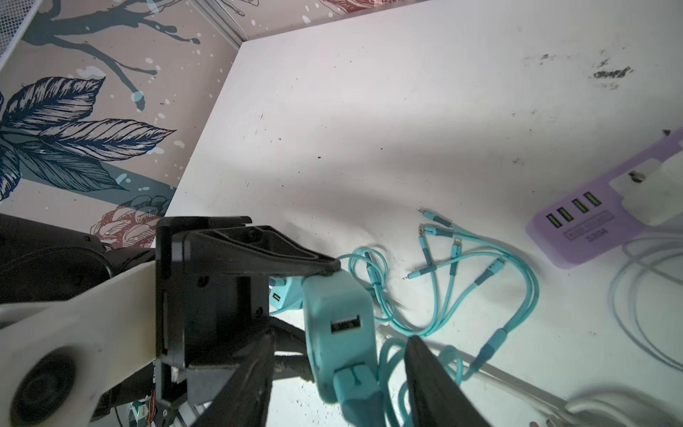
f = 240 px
**From the wrist camera view, how far is the power strip near (587, 224) from the fingertips (cm)?**
23.1 centimeters

